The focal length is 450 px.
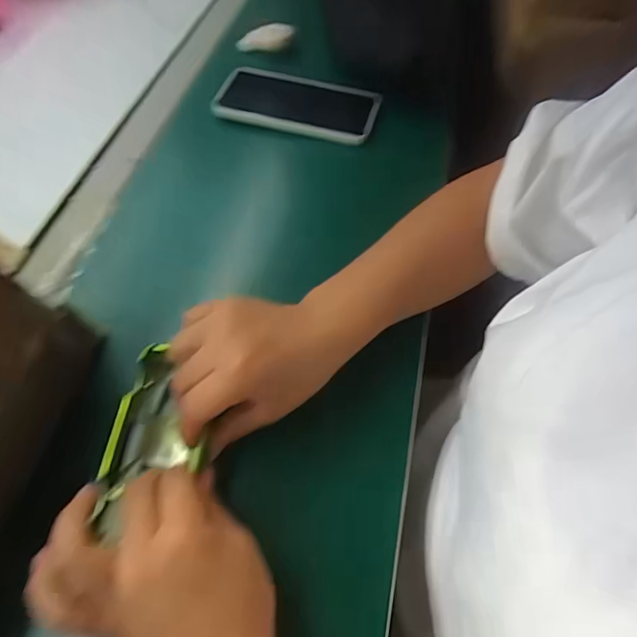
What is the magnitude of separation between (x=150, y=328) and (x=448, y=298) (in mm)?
471

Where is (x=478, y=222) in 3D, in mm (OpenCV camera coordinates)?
(124, -74, 350)

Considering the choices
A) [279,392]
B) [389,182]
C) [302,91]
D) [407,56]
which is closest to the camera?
[279,392]

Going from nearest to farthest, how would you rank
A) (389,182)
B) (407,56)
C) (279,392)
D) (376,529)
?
(279,392), (376,529), (389,182), (407,56)

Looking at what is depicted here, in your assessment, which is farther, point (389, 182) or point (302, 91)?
point (389, 182)

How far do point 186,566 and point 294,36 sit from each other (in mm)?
575

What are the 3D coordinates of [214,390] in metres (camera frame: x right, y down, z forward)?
(-0.059, 0.041, 0.260)

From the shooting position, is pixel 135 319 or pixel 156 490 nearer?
pixel 156 490

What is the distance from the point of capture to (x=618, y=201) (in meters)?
0.233

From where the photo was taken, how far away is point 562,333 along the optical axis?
21.2cm

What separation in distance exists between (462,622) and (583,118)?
0.977ft

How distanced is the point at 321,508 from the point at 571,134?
29.2 cm

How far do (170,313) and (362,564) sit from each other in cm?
47.3

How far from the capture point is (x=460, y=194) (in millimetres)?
357

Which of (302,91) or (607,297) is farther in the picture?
(302,91)

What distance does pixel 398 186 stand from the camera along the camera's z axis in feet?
2.306

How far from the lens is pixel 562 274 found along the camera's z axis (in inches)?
10.11

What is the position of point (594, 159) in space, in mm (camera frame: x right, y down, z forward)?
(145, -83, 238)

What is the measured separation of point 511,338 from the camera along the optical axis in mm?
245

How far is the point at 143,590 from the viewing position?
0.691ft

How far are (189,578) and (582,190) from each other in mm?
283

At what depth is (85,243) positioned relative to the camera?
40.2 cm

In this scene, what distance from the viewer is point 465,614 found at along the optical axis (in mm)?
229
